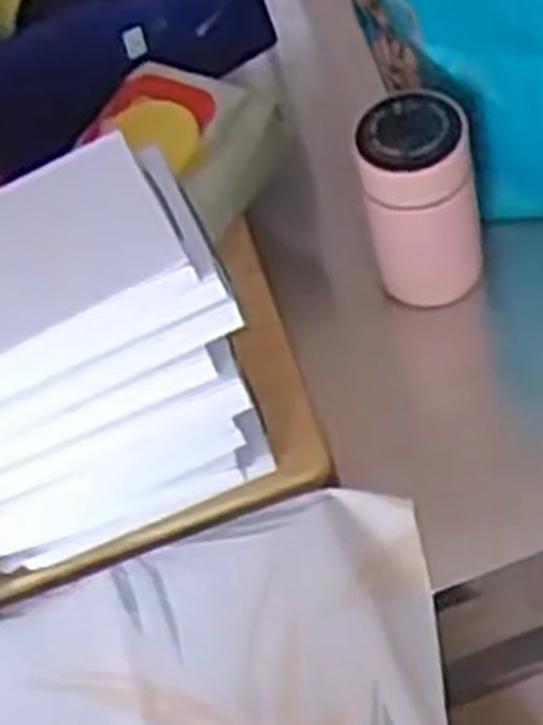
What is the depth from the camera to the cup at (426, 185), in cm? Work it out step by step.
Edges: (404, 91), (430, 308)
Physical span across the view ≈ 12.8 cm
Span in pixels = √((430 - 404)² + (308 - 91)²) = 219 px
Focal length ≈ 1240 px
Depth = focal length × physical span / span in pixels = 1240 × 12.8 / 219 = 72.5 cm
